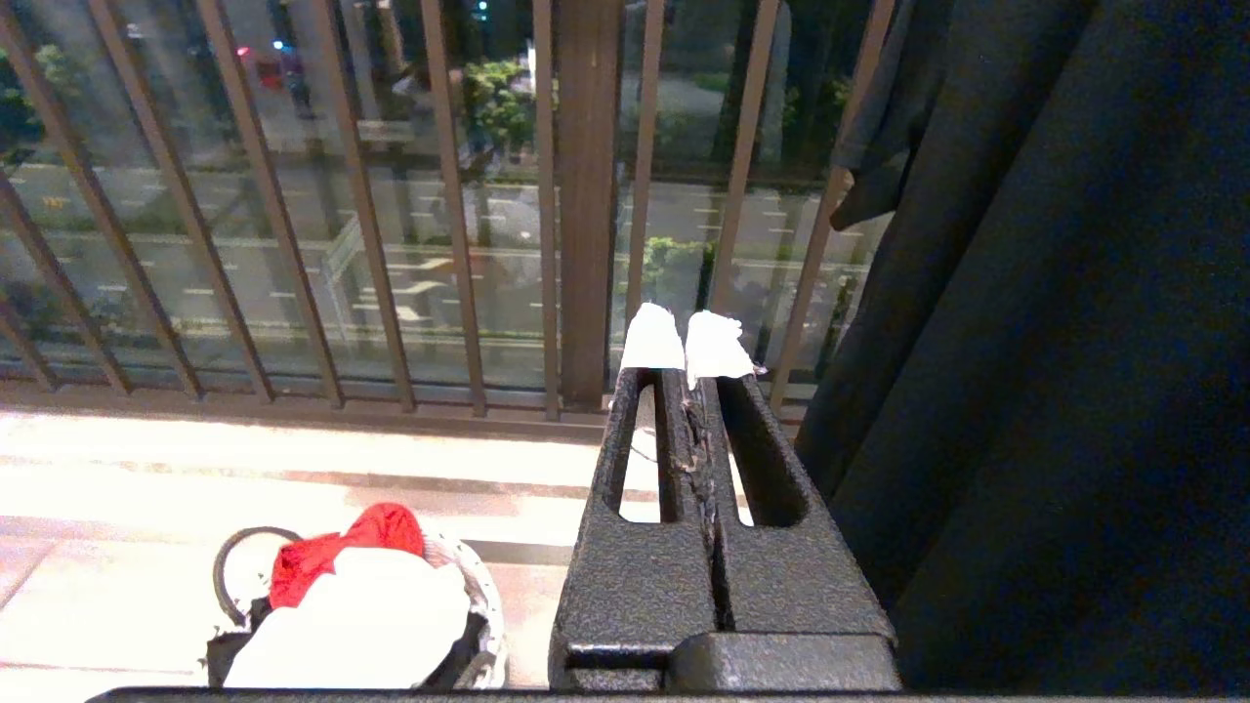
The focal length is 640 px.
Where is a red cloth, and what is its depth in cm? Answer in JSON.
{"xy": [331, 551], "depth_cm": 86.6}
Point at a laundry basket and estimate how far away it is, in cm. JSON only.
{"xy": [479, 611], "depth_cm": 86.2}
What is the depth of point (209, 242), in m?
0.924
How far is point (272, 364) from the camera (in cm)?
111.0
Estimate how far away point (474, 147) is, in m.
0.835
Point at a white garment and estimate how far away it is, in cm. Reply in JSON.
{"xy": [360, 635], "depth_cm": 72.2}
